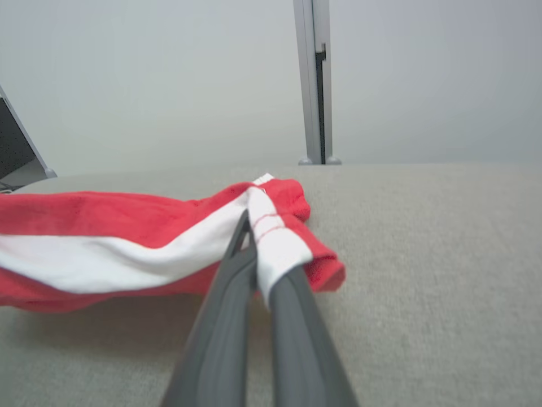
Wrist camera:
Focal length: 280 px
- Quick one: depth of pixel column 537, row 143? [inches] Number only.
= 22.1
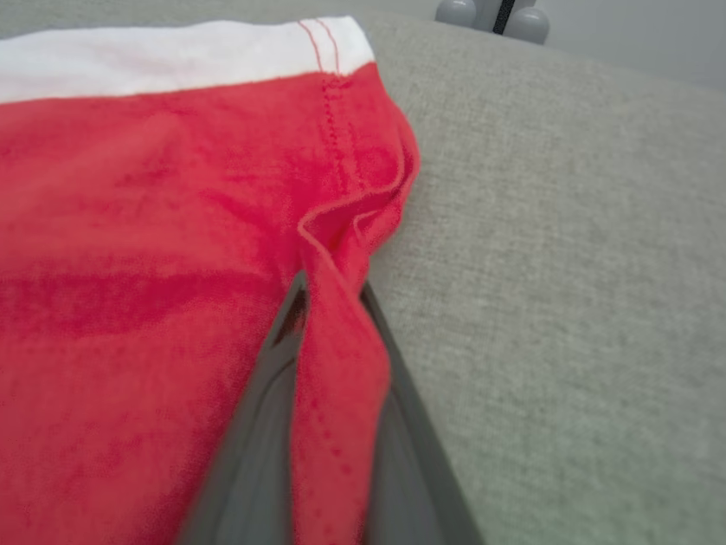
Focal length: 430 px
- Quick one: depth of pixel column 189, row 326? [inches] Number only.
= 3.2
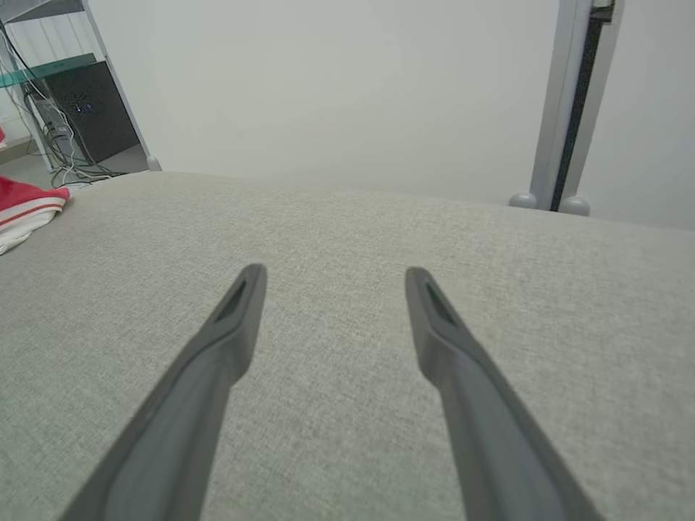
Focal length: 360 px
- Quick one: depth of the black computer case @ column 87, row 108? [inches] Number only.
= 64.3
